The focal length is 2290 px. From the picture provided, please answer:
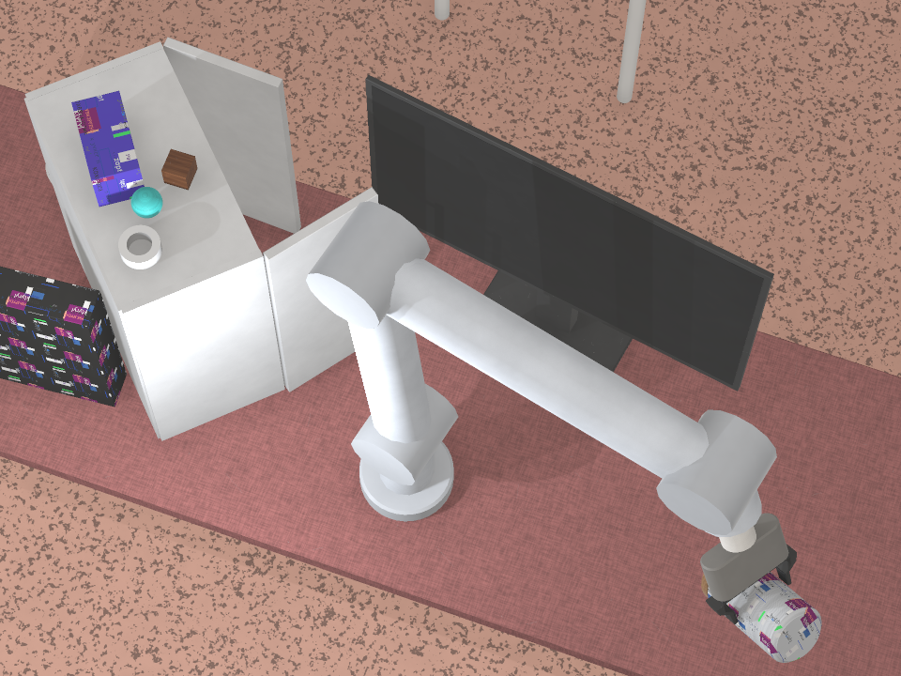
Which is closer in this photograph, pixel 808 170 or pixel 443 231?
pixel 443 231

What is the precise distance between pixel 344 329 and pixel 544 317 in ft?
0.97

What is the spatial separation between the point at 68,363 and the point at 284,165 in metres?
0.40

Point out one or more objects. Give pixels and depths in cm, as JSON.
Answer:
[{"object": "ball", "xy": [146, 202], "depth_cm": 285.6}, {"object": "jar", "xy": [775, 618], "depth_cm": 274.6}]

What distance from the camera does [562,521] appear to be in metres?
3.18

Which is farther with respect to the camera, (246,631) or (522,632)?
(246,631)

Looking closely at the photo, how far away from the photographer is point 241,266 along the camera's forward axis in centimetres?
286.5

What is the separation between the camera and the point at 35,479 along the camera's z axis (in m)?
3.90

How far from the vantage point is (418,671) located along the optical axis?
148.29 inches

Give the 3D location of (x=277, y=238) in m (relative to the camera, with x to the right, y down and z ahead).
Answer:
(-0.254, -0.147, 3.358)

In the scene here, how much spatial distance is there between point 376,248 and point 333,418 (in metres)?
0.69

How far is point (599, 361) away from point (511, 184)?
412 millimetres

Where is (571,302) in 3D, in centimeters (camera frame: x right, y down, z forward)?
(16.7, -4.9, 316.6)

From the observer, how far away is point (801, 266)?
4071 millimetres

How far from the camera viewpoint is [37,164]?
3.41 metres

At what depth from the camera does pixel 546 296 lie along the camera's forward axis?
3216mm

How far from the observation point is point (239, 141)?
10.355ft

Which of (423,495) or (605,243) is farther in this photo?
(423,495)
